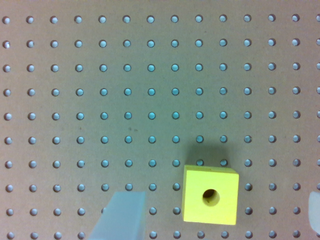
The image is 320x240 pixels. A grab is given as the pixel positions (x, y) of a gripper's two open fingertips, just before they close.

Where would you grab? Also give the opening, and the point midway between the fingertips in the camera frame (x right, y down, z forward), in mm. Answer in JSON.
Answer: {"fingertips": [[172, 188], [242, 194]], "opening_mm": 72, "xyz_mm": [48, 74, 318]}

